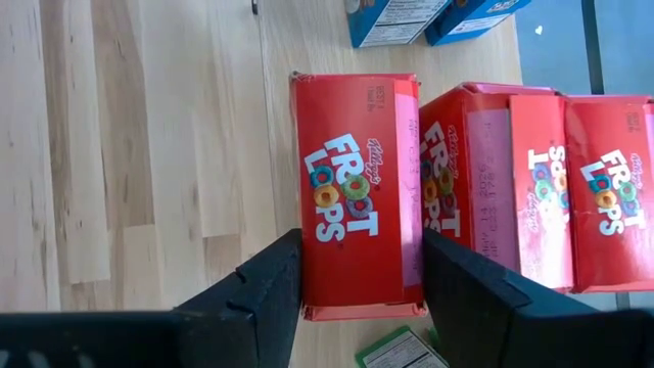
### To get the tool pointing straight at the red box at column 358, row 194, which way do I go and by how much?
[1] left: 0.004 m, down: 0.021 m [2] left: 0.004 m, up: 0.021 m
[2]

